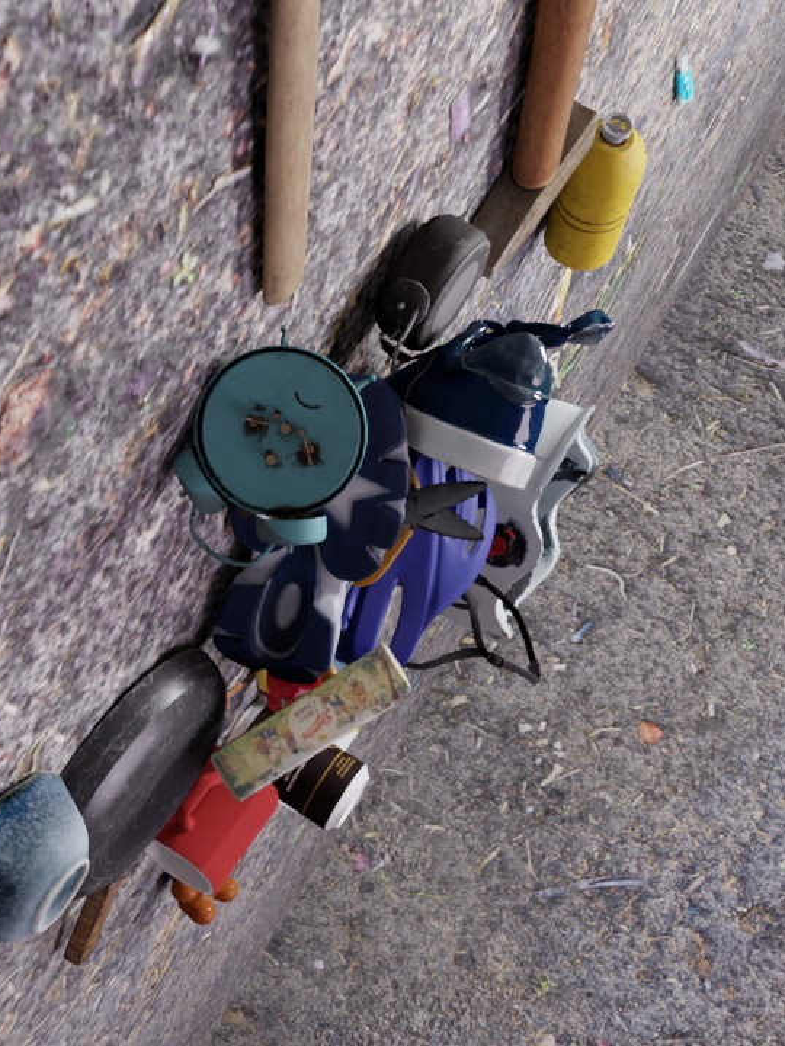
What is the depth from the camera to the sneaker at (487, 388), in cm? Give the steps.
Opposite edges: (408, 443), (613, 324)
True size across the line of sight ≈ 16.4 cm
Size in pixels = √((613 - 408)² + (443 - 324)²) = 237 px
Focal length ≈ 1330 px
Depth = focal length × true size / size in pixels = 1330 × 16.4 / 237 = 92.0 cm
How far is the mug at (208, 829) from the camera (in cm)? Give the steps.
Opposite edges: (273, 785), (196, 890)
True size across the line of sight ≈ 11.0 cm
Size in pixels = √((273 - 196)² + (890 - 785)²) = 130 px
Depth = focal length × true size / size in pixels = 1330 × 11.0 / 130 = 112.5 cm
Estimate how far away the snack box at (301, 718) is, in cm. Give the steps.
Opposite edges: (223, 780), (402, 666)
True size across the line of sight ≈ 15.7 cm
Size in pixels = √((402 - 223)² + (780 - 666)²) = 212 px
Depth = focal length × true size / size in pixels = 1330 × 15.7 / 212 = 98.5 cm
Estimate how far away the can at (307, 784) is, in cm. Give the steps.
Opposite edges: (241, 716), (364, 792)
True size across the line of sight ≈ 13.5 cm
Size in pixels = √((364 - 241)² + (792 - 716)²) = 145 px
Depth = focal length × true size / size in pixels = 1330 × 13.5 / 145 = 123.8 cm
